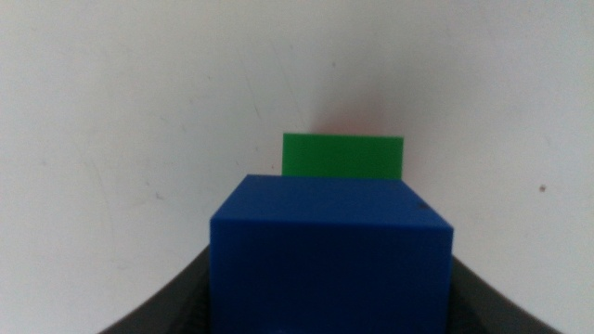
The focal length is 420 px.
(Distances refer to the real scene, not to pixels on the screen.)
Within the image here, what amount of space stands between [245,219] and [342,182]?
6.2 cm

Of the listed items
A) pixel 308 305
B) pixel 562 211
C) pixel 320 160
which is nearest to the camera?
pixel 308 305

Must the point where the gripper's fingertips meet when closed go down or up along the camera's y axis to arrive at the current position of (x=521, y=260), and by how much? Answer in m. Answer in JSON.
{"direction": "down", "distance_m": 0.024}

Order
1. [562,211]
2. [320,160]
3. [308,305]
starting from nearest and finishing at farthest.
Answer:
[308,305]
[320,160]
[562,211]

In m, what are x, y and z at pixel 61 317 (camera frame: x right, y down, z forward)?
(-0.146, 0.095, 0.268)

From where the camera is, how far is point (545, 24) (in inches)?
10.08

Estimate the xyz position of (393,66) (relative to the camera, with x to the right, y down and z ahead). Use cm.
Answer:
(6.4, -6.4, 26.0)

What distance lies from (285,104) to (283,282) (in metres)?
0.184

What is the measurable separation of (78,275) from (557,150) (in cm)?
30.7

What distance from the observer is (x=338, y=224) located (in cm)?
9.1

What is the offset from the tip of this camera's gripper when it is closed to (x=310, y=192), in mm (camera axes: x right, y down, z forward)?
(-1, -25, 8)

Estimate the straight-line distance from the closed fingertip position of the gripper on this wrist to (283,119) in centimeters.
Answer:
15.8

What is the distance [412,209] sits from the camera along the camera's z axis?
0.346 ft

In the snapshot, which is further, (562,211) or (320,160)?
(562,211)

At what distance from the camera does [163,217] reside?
0.872 feet

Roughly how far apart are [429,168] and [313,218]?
184 mm

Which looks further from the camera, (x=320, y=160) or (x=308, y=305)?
(x=320, y=160)

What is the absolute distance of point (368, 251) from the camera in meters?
0.090

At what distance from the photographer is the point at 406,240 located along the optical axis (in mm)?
91

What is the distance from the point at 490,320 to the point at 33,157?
278mm

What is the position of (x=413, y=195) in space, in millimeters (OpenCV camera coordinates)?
(36, 8, 124)

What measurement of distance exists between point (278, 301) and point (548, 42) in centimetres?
25.2

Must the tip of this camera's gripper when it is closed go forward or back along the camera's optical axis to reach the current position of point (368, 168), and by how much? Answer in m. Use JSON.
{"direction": "forward", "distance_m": 0.060}

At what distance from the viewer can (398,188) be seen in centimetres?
13.4

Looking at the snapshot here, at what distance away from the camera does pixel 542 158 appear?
0.256 metres

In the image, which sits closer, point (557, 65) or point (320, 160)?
point (320, 160)

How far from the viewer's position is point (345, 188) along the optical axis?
13.3cm
